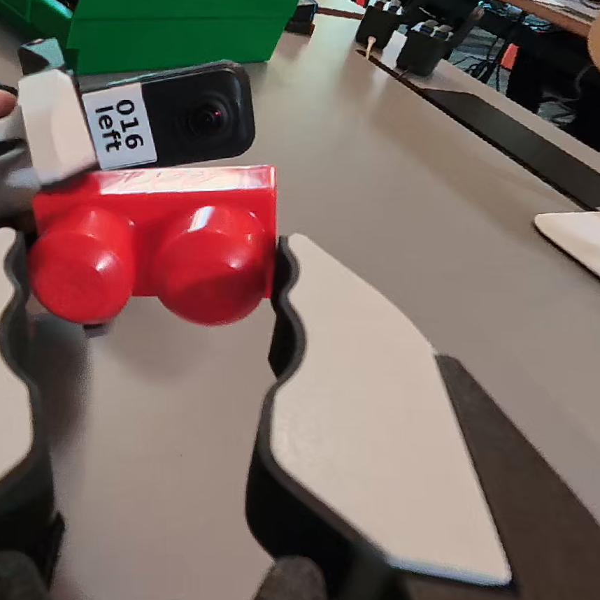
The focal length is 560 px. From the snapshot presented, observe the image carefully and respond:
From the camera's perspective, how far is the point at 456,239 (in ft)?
1.52

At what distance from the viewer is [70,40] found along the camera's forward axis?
16.34 inches

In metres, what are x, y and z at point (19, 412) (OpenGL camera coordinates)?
(-0.040, -0.016, -0.073)

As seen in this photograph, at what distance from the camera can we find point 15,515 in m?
0.07

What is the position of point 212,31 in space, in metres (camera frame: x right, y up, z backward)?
(-0.089, 0.264, -0.532)

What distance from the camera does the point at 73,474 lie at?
0.652ft

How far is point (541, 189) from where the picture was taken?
609 mm

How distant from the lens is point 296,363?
94 millimetres

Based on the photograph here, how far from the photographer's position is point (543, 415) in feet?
1.11

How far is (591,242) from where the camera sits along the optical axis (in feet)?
1.76

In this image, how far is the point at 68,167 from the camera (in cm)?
12.4
